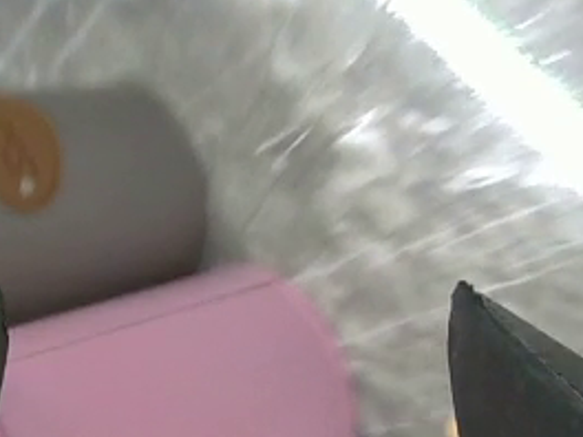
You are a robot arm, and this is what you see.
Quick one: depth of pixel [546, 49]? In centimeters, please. 26.2
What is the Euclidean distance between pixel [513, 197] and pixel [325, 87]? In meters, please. 0.083
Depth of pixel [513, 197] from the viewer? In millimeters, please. 277
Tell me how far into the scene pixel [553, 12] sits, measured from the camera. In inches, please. 10.2
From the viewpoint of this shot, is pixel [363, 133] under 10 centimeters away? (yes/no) No.
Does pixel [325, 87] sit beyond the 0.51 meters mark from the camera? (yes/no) No.
